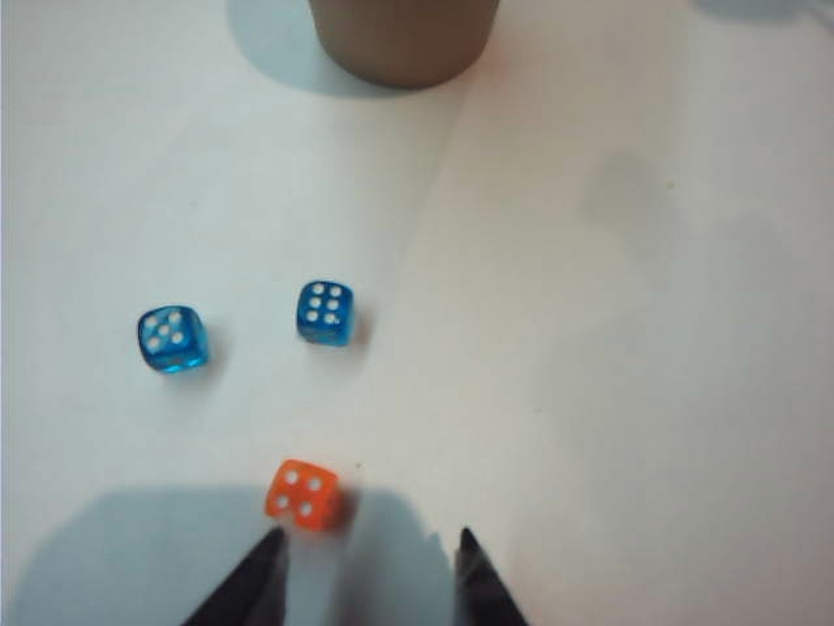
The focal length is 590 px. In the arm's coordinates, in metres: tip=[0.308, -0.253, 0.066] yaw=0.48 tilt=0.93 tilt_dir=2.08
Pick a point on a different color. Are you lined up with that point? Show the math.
Different color: at (304, 493)
Going straight down, the gripper lands at: (389, 559)
Gap right in the picture ≈ -0.016 m
Gap up in the picture ≈ 0.012 m
Picture right, in the arm's axes = (cos(yaw), sin(yaw)) = (cos(0.48), sin(0.48)) = (0.887, 0.462)
Picture up, in the arm's axes = (-sin(yaw), cos(yaw)) = (-0.462, 0.887)
Move = gap right * picture right + gap up * picture up = -0.016 * (0.887, 0.462) + 0.012 * (-0.462, 0.887) = (-0.020, 0.003) m
Goal = tip + move = (0.308, -0.253) + (-0.020, 0.003) = (0.288, -0.250) m
Distance to move = sqrt((-0.020)^2 + 0.003^2) = 0.02022 m
Lined up (within 0.02 m)? 0.02022 >= 0.02, so no
